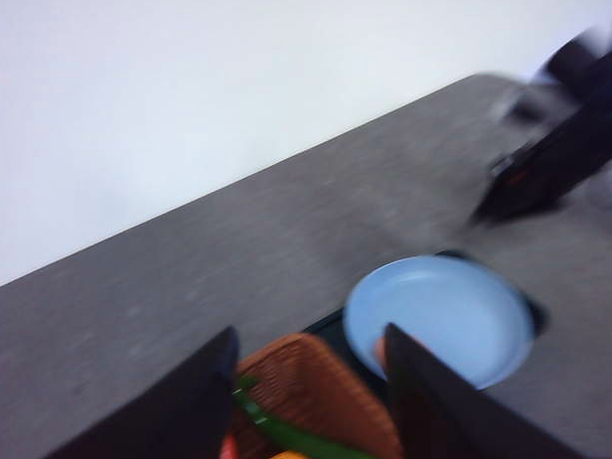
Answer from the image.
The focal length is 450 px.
> Tell me how far into the scene the plate @ (443, 319) sits, measured from the camera. A rough figure will do.
approx. 56 cm
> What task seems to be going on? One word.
Transferring
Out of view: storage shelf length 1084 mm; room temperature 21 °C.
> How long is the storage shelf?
The storage shelf is 1084 mm long.
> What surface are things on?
A grey tabletop
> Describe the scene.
Two dark gripper fingers reach over a grey surface, with a brown basket holding green, red and orange items between them. A light blue plate sits on something black just beyond, and a blurry dark object is at the upper right. The background is plain white.
> How far does the camera sit from the basket @ (314, 388)? A rough figure will do.
approx. 47 cm
